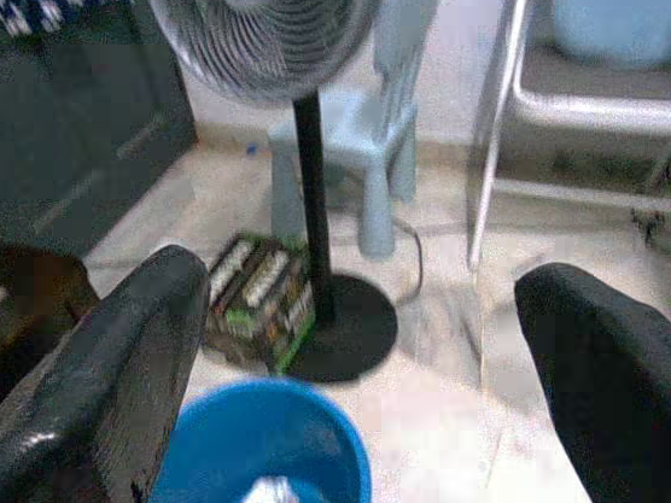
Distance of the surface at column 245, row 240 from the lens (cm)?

98.3 centimetres.

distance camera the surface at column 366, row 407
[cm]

86.5 centimetres.

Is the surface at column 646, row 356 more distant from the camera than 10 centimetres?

Nope.

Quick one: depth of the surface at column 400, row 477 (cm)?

77.6 centimetres.

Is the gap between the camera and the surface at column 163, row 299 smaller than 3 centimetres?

Nope.

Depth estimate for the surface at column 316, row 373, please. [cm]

90.6 centimetres.

